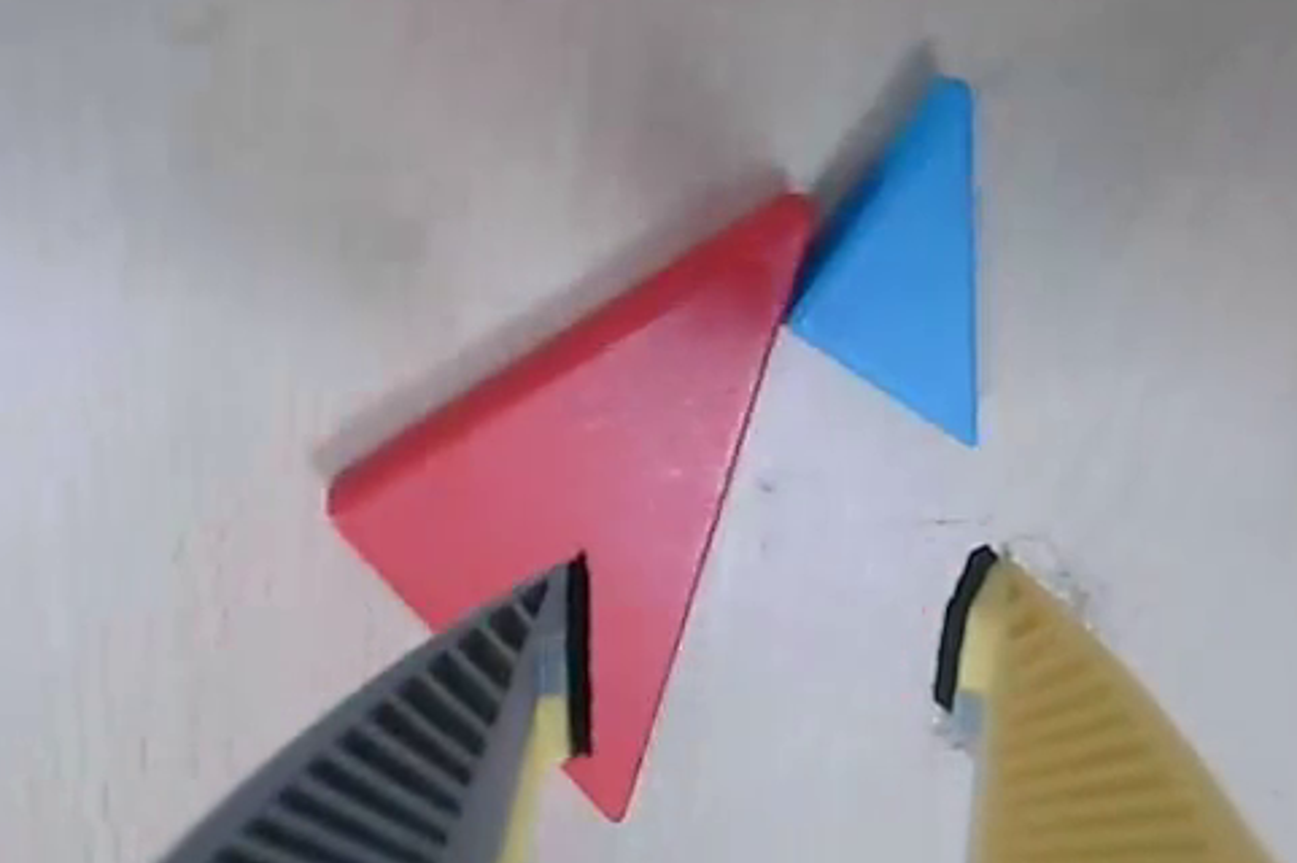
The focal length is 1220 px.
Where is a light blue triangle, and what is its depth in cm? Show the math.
Position in the image: (904, 273)
Edges: (807, 261), (972, 261)
Span in pixels = 972 − 807 = 165 px
Real span ≈ 2.1 cm
Depth = focal length × real span ÷ span in pixels = 1220 × 2.1 ÷ 165 = 15.5 cm
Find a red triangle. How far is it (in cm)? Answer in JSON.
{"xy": [591, 462], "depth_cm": 15.6}
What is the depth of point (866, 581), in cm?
18.0
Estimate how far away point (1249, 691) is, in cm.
20.1
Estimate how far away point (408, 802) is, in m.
0.09
